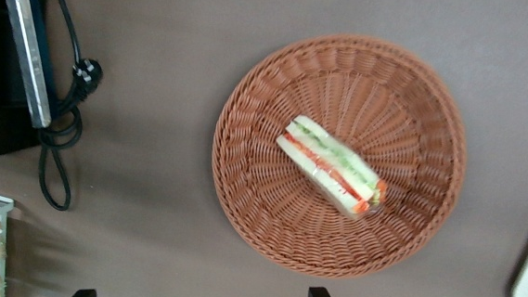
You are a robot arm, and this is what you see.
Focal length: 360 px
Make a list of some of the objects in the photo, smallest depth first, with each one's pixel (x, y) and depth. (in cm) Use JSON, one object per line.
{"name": "wrapped sandwich", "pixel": [344, 178], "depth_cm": 36.8}
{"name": "brown wicker basket", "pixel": [374, 95], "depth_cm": 43.7}

